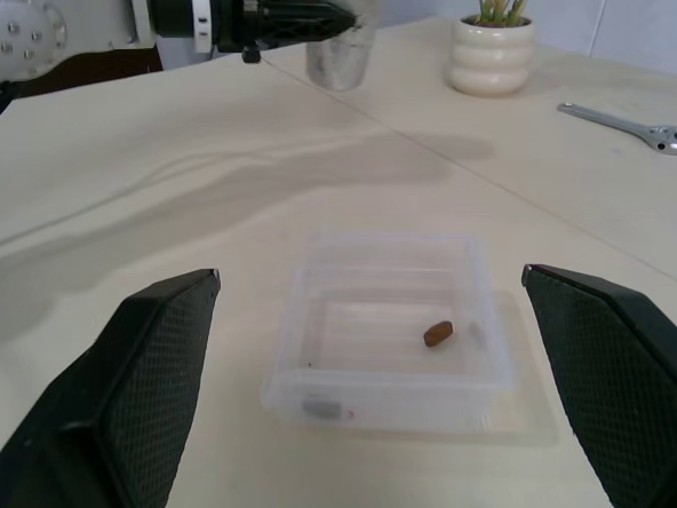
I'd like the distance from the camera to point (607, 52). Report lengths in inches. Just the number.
26.7
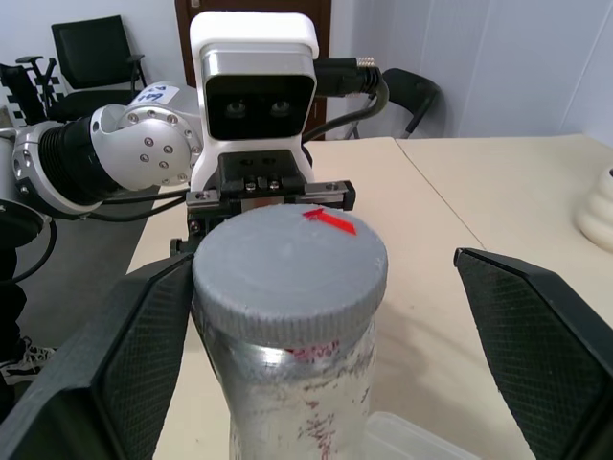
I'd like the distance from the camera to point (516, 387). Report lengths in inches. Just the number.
3.0
